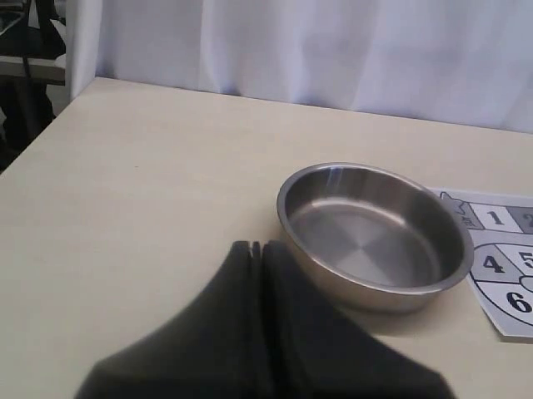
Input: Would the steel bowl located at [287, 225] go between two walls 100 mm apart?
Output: No
